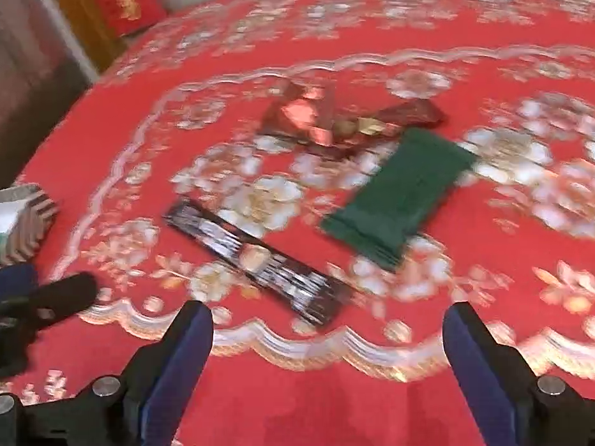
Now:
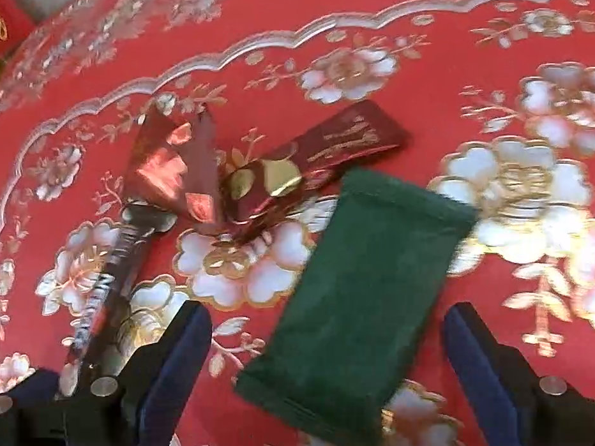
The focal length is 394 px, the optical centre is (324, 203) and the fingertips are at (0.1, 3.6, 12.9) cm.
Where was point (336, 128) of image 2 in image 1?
[405, 107]
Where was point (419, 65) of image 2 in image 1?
[462, 85]
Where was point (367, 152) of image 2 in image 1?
[421, 121]
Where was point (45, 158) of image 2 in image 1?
[187, 105]
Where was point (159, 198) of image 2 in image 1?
[293, 128]
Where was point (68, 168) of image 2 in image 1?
[210, 112]
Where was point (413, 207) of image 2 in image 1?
[441, 149]
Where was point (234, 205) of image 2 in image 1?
[338, 137]
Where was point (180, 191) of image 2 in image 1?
[309, 125]
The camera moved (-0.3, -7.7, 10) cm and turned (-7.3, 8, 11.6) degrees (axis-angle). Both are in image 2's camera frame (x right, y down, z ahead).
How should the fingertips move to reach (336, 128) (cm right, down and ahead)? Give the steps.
Same point in image 1: (405, 107)
Lens distortion: small
Without the rotation = (405, 107) rotated by (7.3, -8, -11.6) degrees = (325, 45)
Disparity in y = 45 - 128 = -83 px
Pixels from centre = 45 - 203 = -158 px
Depth = (focal length * move down - pixels from centre * move ahead) / disparity = (394 * (-7.7) - (-158) * 10) / (-83) = (-3033.8 - (-1580)) / (-83) = -1453.8 / (-83) = 17.5 cm
Right of the camera = (x - centre x) * depth / focal length = (336 - 324) * 17.5 / 394 = 0.5 cm
Down from the camera = (y - centre y) * depth / focal length = (128 - 203) * 17.5 / 394 = -3.3 cm
From the fingertips = (right, down, depth) - fingertips = (0.5, -3.3, 17.5) - (0.1, 3.6, 12.9) = (0.4, -6.9, 4.6) cm
Is that point where the fingertips would close? no
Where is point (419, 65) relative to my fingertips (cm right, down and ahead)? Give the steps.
Same point in image 1: (462, 85)
Lens distortion: too large to triangulate
Estimated depth: about 18.2 cm
Right of the camera: about 4.7 cm
Down from the camera: about -6.8 cm
From the fingertips = (right, down, depth) - fingertips = (4.7, -6.8, 18.2) - (0.1, 3.6, 12.9) = (4.6, -10.4, 5.3) cm
Is that point where the fingertips would close? no
